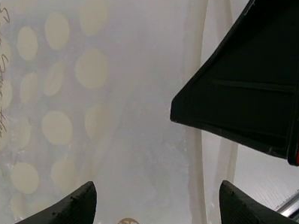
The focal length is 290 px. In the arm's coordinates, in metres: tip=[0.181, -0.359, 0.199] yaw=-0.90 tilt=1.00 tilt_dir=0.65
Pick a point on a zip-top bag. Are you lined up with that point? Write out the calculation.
Zip-top bag: at (143, 143)
Where the gripper would land, going straight down: (152, 184)
Gap right in the picture ~ -0.010 m
Gap up in the picture ~ 0.046 m
Picture right, in the arm's axes = (cos(yaw), sin(yaw)) = (cos(-0.90), sin(-0.90)) = (0.622, -0.783)
Picture up, in the arm's axes = (-sin(yaw), cos(yaw)) = (0.783, 0.622)
Move = gap right * picture right + gap up * picture up = -0.010 * (0.622, -0.783) + 0.046 * (0.783, 0.622) = (0.030, 0.036) m
New position = tip + move = (0.181, -0.359) + (0.030, 0.036) = (0.211, -0.323) m
Distance to move = sqrt(0.030**2 + 0.036**2) = 0.047 m
Lined up (within 0.02 m)? 0.047 >= 0.02, so no
